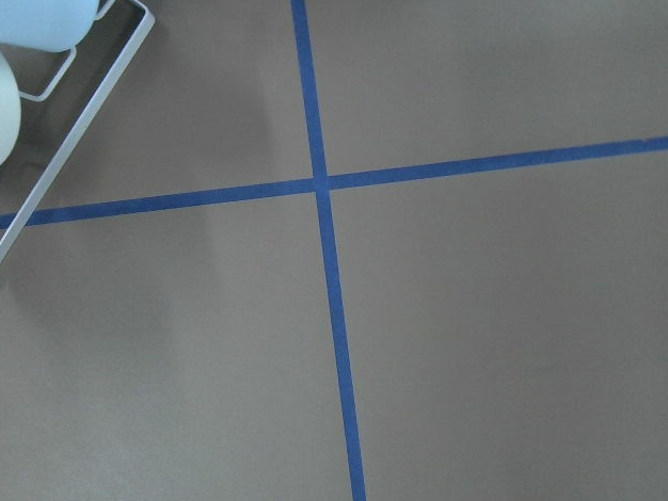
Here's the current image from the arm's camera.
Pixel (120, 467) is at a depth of 376 millimeters.
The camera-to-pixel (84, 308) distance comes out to 366 millimeters.
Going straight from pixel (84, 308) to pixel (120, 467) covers 124 millimeters.
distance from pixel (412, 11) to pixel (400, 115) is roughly 73 millimeters
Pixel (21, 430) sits 370 millimeters from the camera.
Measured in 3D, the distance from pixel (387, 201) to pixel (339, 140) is 57 millimeters.
